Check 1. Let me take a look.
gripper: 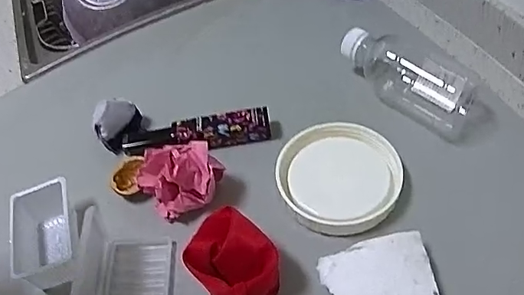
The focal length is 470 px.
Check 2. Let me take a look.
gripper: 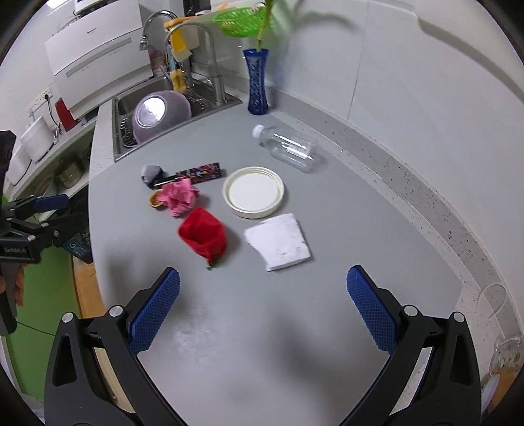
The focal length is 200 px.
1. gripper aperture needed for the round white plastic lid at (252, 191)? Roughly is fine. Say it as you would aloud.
Ten centimetres.
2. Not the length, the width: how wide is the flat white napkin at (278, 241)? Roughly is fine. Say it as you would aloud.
Six centimetres.
